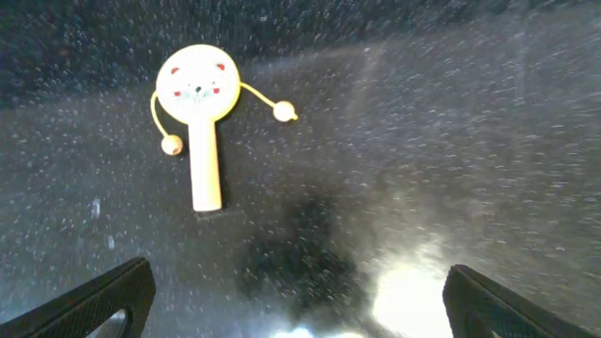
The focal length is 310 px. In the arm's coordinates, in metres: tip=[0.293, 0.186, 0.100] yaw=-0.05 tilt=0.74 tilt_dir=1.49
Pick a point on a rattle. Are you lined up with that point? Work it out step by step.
Rattle: at (199, 84)
Where the gripper would land, going straight down: (309, 240)
Gap right in the image ≈ -0.070 m
Gap up in the image ≈ 0.097 m
Image right, in the arm's axes = (cos(yaw), sin(yaw)) = (cos(-0.05), sin(-0.05)) = (0.999, -0.050)
Image up, in the arm's axes = (-sin(yaw), cos(yaw)) = (0.050, 0.999)
Move = gap right · image right + gap up · image up = -0.070 · (0.999, -0.050) + 0.097 · (0.050, 0.999) = (-0.065, 0.100) m
Goal = tip + move = (0.293, 0.186) + (-0.065, 0.100) = (0.228, 0.286) m
Distance to move = √((-0.065)² + 0.100²) = 0.119 m
Lined up (within 0.02 m)? 0.119 ≥ 0.02, so no
